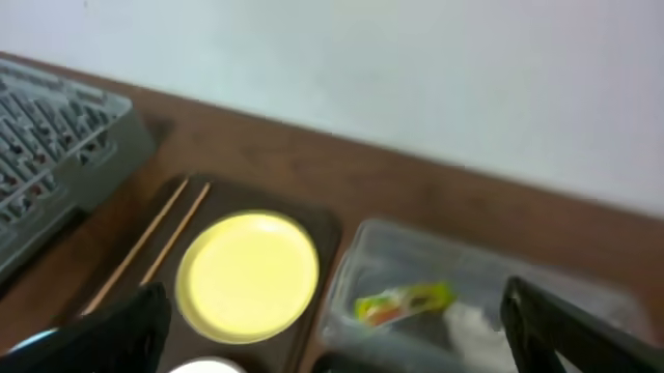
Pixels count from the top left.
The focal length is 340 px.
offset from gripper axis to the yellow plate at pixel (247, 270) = Left: 12 centimetres, down: 24 centimetres
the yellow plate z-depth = 47 centimetres
